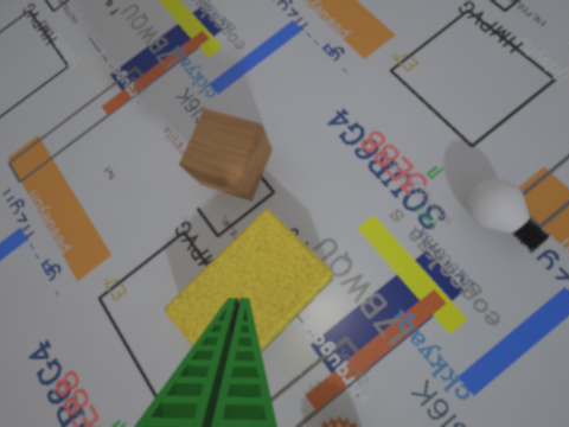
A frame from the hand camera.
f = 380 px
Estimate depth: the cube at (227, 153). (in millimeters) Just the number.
228
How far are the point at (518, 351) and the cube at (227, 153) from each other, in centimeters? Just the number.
20.5
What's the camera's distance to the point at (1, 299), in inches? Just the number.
10.6
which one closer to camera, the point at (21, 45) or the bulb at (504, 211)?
bulb at (504, 211)
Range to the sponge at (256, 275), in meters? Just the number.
0.216
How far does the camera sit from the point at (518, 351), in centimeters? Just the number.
21.6
